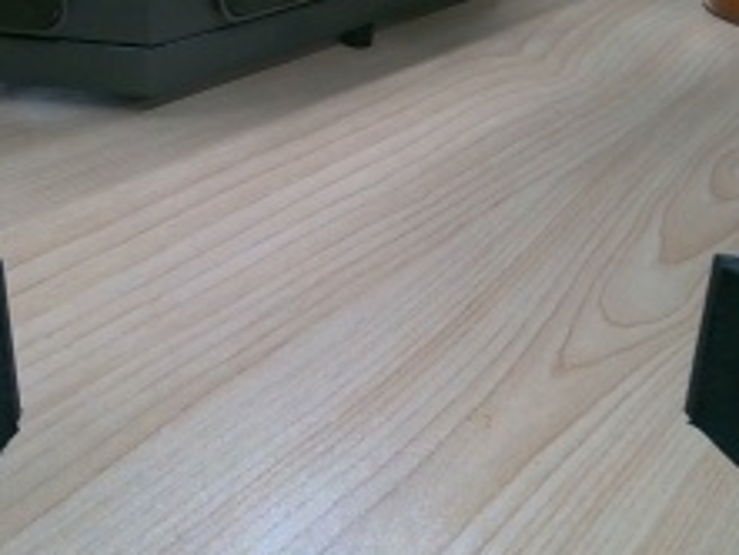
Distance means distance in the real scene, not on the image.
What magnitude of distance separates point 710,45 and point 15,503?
421 millimetres

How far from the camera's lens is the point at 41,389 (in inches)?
7.07

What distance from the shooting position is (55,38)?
0.26 m

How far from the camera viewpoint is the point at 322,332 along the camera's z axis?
0.696 ft

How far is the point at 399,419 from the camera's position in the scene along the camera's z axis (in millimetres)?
193

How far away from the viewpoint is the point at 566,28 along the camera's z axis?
41.9 cm

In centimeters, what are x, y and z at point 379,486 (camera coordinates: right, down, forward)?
(0.2, 5.0, 17.7)

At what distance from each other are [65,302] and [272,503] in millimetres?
87

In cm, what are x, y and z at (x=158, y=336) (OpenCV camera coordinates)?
(-6.0, 1.7, 20.0)

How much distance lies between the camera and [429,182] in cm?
28.0

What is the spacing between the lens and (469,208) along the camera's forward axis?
27.2 cm

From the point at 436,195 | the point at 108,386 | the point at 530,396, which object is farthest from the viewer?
the point at 436,195

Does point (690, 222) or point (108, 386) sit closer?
point (108, 386)

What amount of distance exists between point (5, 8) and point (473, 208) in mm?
184

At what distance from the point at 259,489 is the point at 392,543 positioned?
0.03 m

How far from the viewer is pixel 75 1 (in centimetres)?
24.5

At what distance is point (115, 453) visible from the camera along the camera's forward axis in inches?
6.71

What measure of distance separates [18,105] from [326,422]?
0.19 metres

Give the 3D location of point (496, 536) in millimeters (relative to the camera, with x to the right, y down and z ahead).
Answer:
(28, 59, 173)

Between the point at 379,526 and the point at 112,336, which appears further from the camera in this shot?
the point at 112,336

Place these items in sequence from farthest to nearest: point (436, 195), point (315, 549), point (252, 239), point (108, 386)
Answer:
point (436, 195)
point (252, 239)
point (108, 386)
point (315, 549)

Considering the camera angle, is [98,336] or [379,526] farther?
[98,336]

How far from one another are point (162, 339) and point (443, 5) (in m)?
0.29
